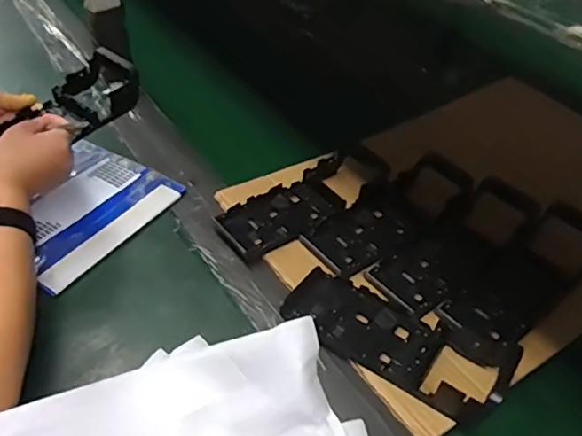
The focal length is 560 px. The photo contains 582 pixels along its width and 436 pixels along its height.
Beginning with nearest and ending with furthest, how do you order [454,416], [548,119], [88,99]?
[454,416]
[548,119]
[88,99]

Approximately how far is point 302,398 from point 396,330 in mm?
176

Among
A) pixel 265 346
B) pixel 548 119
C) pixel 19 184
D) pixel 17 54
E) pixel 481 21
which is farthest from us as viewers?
pixel 481 21

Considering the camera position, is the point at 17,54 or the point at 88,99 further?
the point at 17,54

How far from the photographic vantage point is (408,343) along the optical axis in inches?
21.44

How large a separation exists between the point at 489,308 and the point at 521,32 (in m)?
0.972

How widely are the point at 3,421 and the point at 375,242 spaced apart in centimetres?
41.3

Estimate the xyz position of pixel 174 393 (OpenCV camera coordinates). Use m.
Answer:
(-0.085, 0.128, 0.411)

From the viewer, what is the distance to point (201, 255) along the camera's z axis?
64.0 cm

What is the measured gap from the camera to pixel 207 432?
1.321 feet

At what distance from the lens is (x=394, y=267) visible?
624 millimetres

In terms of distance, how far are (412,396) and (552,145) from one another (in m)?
0.390

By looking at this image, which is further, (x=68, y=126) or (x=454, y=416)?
(x=68, y=126)

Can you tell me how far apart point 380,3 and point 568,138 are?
83.0 centimetres

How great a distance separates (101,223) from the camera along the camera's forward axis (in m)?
0.674

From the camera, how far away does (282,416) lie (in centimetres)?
40.7

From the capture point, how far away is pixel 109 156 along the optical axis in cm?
78.3

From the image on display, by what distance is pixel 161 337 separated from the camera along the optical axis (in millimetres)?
566

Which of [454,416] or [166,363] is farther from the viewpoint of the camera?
[454,416]

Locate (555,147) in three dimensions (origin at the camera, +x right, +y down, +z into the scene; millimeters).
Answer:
(333, -89, 704)

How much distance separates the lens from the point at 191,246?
0.651 m

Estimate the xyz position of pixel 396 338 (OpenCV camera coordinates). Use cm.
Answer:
(10.3, 11.8, 54.9)

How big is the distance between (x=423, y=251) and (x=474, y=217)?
0.082 metres
